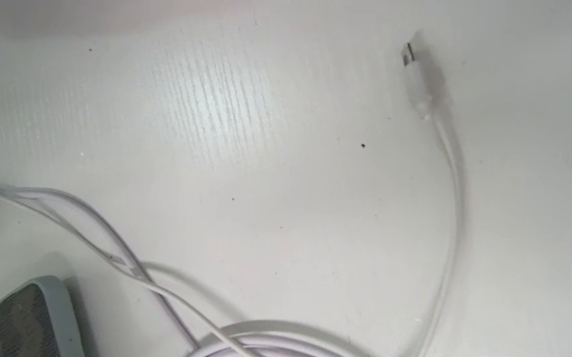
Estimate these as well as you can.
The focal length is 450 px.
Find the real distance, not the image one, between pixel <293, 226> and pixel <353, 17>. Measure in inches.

3.3 in.

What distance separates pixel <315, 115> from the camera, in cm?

19.1 cm.

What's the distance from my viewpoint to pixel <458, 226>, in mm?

161 mm.

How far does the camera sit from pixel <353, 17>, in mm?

183 mm.

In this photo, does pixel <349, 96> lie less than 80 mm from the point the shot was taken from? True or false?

False.

